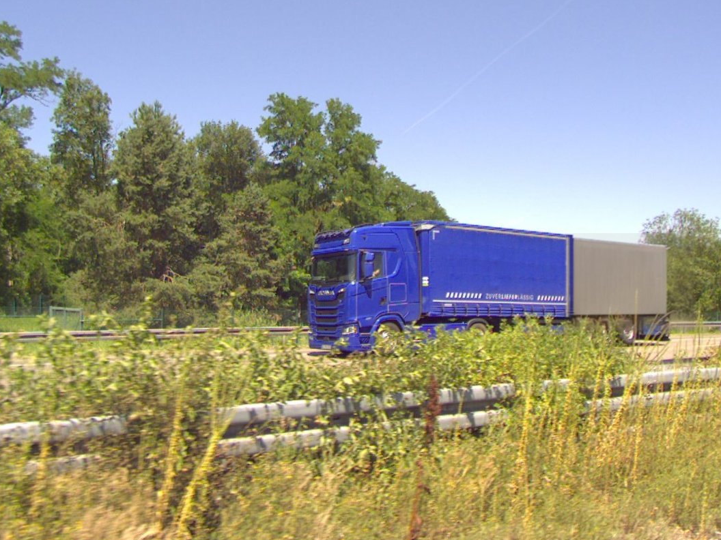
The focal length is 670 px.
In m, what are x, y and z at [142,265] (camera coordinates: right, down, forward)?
(-13.74, -0.28, 40.91)

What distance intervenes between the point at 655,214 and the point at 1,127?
68.4 m

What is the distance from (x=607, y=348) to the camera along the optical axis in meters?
5.90

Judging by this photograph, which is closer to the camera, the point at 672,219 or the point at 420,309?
the point at 420,309

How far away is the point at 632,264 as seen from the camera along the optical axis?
28.3 meters

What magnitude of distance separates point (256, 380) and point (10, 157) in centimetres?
5150

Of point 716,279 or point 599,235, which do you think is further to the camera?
point 716,279

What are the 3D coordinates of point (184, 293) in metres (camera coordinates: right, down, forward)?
(-11.07, 1.40, 41.19)

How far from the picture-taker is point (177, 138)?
51903mm

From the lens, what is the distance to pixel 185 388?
143 inches

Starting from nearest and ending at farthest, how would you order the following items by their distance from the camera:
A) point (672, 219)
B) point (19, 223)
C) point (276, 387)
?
point (276, 387) < point (19, 223) < point (672, 219)

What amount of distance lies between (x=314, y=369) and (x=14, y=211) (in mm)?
53521

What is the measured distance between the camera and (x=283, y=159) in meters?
77.2

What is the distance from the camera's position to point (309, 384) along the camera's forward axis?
4363 millimetres

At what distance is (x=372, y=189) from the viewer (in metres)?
76.7

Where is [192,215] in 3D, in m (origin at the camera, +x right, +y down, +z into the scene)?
(-11.01, -3.46, 42.88)

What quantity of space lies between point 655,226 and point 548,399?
274ft

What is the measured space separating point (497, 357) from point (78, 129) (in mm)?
57874

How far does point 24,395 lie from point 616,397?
482cm

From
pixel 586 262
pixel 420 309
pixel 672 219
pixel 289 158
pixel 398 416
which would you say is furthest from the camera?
pixel 672 219

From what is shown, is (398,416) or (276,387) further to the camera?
(398,416)

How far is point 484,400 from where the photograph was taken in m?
5.38

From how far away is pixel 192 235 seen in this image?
175ft
